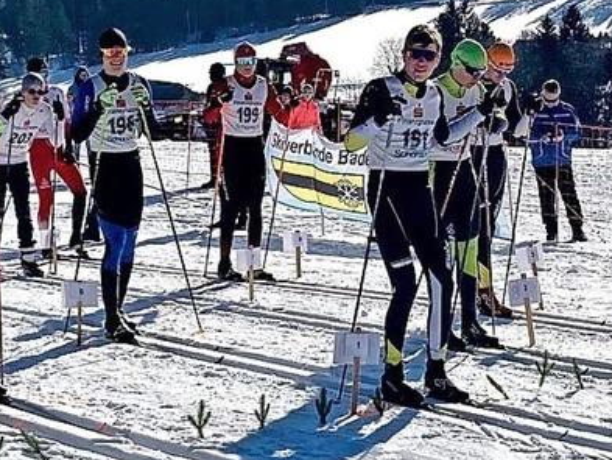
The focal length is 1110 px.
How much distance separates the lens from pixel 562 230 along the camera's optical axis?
12.1 metres

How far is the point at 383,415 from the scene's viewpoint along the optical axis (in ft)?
17.6

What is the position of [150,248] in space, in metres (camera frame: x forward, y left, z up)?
(10.58, 1.49, -0.18)

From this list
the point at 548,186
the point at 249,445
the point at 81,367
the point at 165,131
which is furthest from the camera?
the point at 165,131

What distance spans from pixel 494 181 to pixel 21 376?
3.41 meters

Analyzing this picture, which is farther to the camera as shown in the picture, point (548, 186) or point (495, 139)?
point (548, 186)

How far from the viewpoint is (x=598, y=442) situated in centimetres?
497

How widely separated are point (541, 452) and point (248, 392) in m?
1.59

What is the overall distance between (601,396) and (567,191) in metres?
6.39

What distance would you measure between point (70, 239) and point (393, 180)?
6.20 meters

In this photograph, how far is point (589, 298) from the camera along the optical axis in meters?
8.31

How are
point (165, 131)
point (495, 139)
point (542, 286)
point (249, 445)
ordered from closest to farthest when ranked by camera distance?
point (249, 445), point (495, 139), point (542, 286), point (165, 131)

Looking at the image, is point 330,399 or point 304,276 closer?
point 330,399

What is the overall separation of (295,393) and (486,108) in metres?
1.76

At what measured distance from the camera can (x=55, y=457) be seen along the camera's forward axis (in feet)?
15.3

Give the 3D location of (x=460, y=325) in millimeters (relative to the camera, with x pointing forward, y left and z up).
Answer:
(7175, -977, -602)

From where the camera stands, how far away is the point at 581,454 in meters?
4.79

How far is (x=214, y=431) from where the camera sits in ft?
16.5

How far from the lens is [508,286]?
664 centimetres

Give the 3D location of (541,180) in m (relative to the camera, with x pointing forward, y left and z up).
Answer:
(12.00, -2.49, 0.53)

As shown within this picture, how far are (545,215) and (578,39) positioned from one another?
29688 mm

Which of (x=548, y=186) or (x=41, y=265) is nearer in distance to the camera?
(x=41, y=265)

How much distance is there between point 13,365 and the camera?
6.24 m
